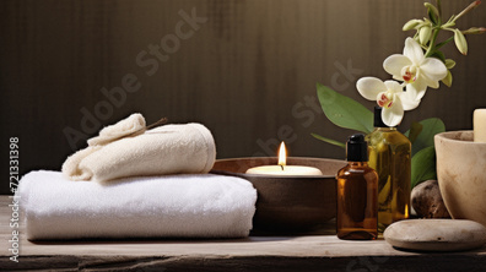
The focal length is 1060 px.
depth from camera for the white folded towel at 138,207
Answer in metres. Leave out the unit.

1.22

How far from the camera would you say the lit candle at 284,167 is (metres)? Leave out the unit.

1.33

The amber glass bottle at 390,170: less than 2.1 meters from camera? True or false?

true

What is the true 3D distance from the lit candle at 284,167 to the white folded towel at 138,207 (metres)? Leave out the unit.

0.20

depth of the flat round pebble at 436,234
Answer in metres. Leave out the unit.

1.17

What's the z-distance of the spot at 75,177 from the camera (metres)? Leave out the unit.

1.26

I'm wondering how far the spot at 193,150 is from the amber glass bottle at 390,170. Answer in metres. Leave out the unit.

0.24

Can you measure the spot at 120,145 to the flat round pebble at 436,234 (metres)? Leave out the unit.

0.39

